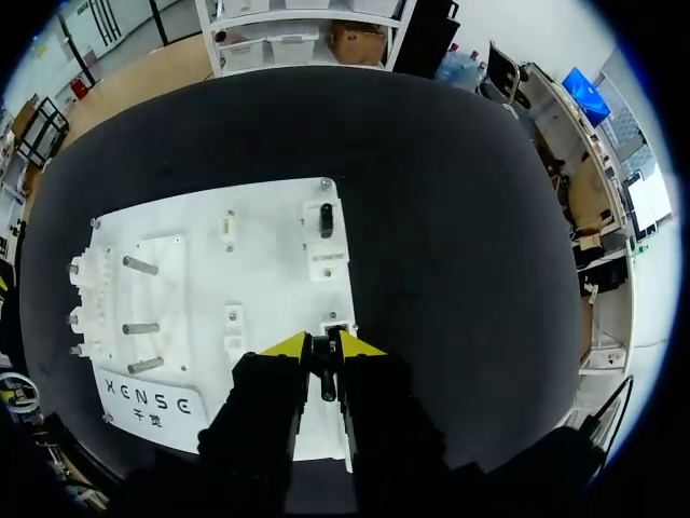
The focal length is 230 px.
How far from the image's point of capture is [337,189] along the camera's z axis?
20.5 cm

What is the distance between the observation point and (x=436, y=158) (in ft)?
0.76

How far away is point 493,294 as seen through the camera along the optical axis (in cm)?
19.6

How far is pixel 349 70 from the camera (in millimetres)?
265

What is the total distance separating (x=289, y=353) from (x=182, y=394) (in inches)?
5.79

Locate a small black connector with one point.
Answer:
(326, 372)

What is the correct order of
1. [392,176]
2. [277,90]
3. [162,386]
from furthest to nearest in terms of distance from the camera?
[277,90] > [392,176] > [162,386]

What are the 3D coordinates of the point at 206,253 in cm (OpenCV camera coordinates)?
(-10.6, 0.0, 17.1)

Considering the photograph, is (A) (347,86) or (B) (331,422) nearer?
(B) (331,422)

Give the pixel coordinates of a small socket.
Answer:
[336, 325]

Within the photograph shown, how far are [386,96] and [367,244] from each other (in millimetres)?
220

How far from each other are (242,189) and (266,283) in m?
0.09

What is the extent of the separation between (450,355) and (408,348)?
4.7 cm

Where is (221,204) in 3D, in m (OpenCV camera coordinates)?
(-0.099, -0.043, 0.184)

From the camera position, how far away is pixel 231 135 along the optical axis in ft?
0.69

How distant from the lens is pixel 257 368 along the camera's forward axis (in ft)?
0.24

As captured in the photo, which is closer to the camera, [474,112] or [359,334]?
[359,334]

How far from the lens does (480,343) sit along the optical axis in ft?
0.59

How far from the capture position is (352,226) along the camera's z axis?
0.20 metres
